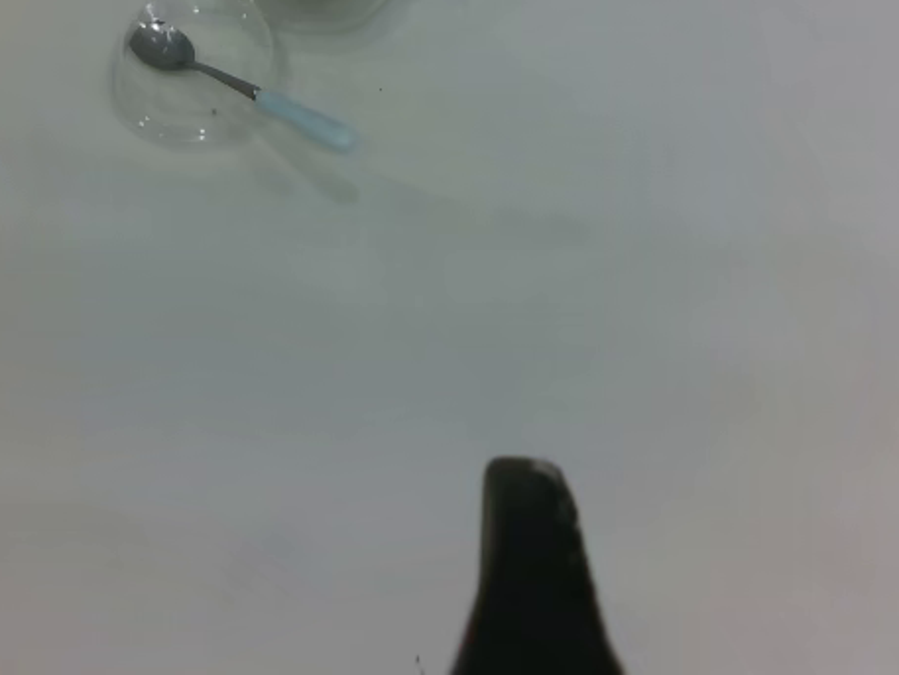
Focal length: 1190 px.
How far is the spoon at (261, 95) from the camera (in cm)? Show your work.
Actual size: about 12.6 cm
Edge pixels: (131, 30), (355, 142)
Size in the image = sqrt((355 - 131)^2 + (142 - 30)^2) = 250 px
Depth = focal length * actual size / size in the image = 1190 * 12.6 / 250 = 60.0 cm
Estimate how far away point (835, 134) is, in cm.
57.1
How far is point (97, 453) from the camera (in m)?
0.482
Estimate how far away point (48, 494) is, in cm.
47.3
